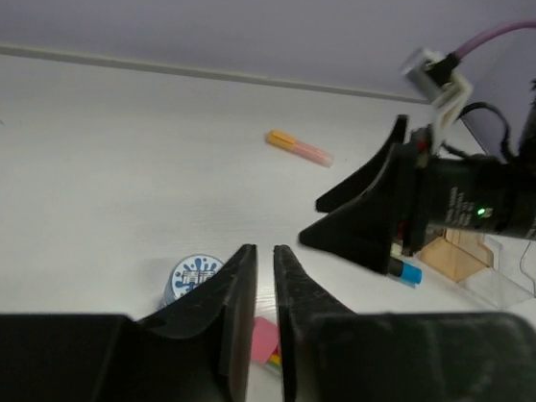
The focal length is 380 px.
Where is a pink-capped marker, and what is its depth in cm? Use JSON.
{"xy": [281, 139], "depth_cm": 61.0}
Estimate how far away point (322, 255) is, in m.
0.519
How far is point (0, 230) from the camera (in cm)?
38.8
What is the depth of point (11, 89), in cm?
49.4
